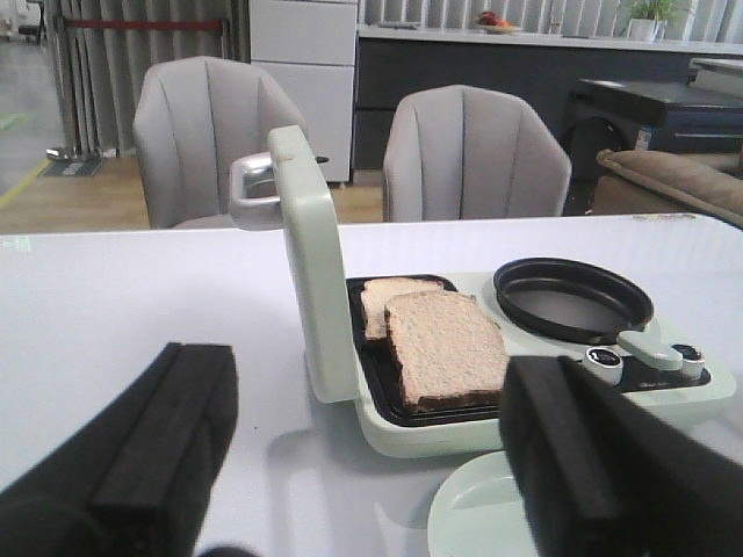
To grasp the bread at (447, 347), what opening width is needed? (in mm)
100 mm

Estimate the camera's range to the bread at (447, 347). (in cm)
49.1 cm

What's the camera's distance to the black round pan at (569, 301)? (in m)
0.648 m

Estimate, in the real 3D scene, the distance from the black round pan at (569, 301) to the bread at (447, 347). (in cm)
22.4 cm

